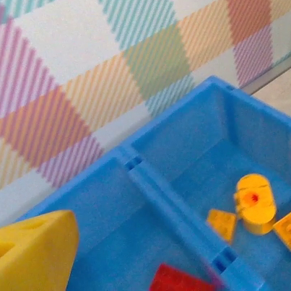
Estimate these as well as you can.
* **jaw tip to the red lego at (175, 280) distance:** 24.4 centimeters
